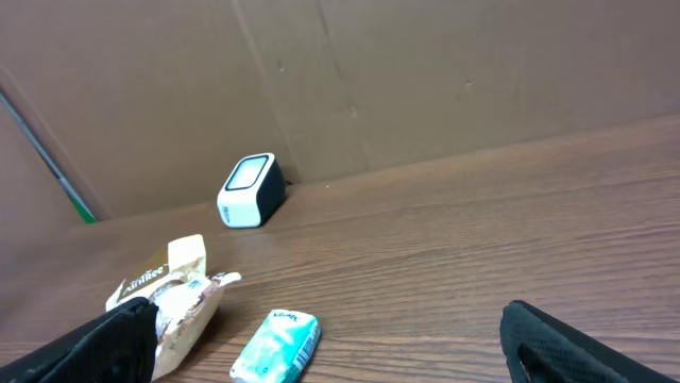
Estimate the gripper-frame move that brings the fingertips to the pale green packet at (274, 356). Roughly is fine. Left 54 millimeters, down 179 millimeters, forward 135 millimeters.
Determine whether the pale pouch at (168, 280) is within 700 millimeters of the end-effector fingertips. (Y/N) Y.
